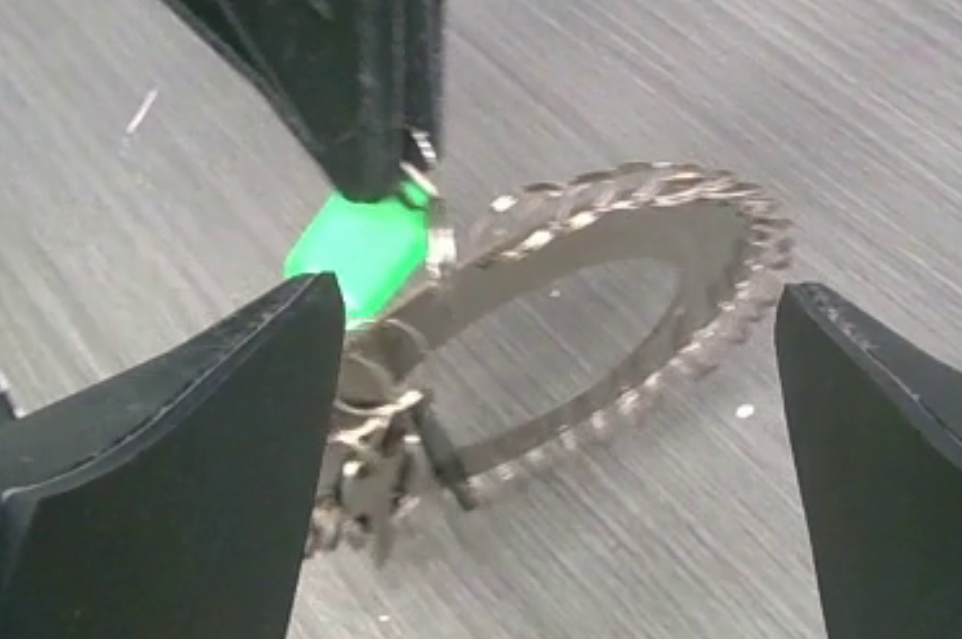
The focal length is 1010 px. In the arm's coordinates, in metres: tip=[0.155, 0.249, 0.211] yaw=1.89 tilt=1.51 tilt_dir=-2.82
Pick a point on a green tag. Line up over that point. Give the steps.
Green tag: at (372, 246)
Spot straight below the gripper: (601, 627)
Error right in the picture: about -0.039 m
Error up in the picture: about 0.035 m
Picture right, in the arm's axes = (cos(yaw), sin(yaw)) = (cos(1.89), sin(1.89)) = (-0.314, 0.949)
Picture up, in the arm's axes = (-sin(yaw), cos(yaw)) = (-0.949, -0.314)
Move = error right * picture right + error up * picture up = -0.039 * (-0.314, 0.949) + 0.035 * (-0.949, -0.314) = (-0.021, -0.048) m
Goal = tip + move = (0.155, 0.249) + (-0.021, -0.048) = (0.134, 0.201) m
Length of the move = sqrt((-0.021)^2 + (-0.048)^2) = 0.052 m
Lined up before moving (within 0.02 m)? 0.052 >= 0.02, so no
